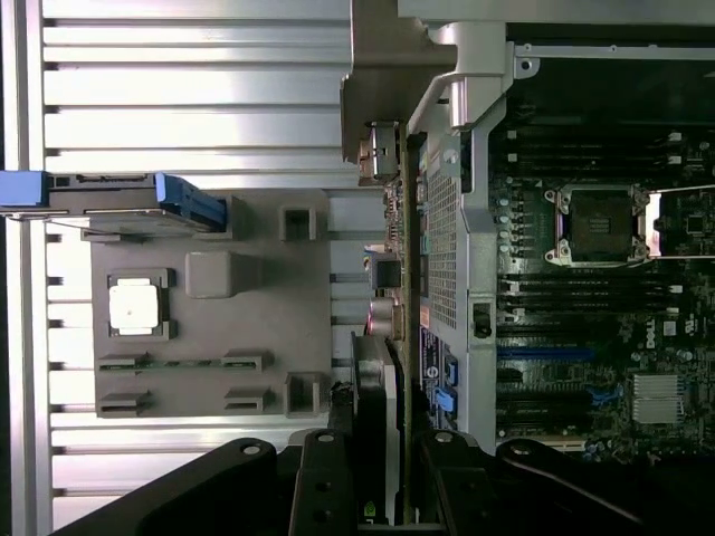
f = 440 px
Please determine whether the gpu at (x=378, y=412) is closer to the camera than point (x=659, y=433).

yep

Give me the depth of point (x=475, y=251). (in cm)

about 25 cm

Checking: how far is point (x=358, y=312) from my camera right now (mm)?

about 415 mm

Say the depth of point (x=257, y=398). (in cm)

about 38 cm

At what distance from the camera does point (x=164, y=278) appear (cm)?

about 39 cm

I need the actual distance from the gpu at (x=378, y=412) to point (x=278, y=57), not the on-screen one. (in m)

about 0.38 m

